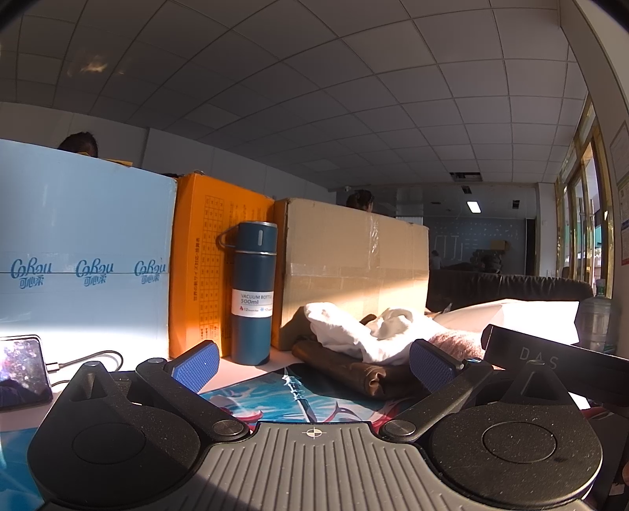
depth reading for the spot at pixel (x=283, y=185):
5315 millimetres
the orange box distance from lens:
420 millimetres
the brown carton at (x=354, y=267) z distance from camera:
591 millimetres
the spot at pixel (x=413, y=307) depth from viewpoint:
702 millimetres
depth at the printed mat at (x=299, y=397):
332 millimetres
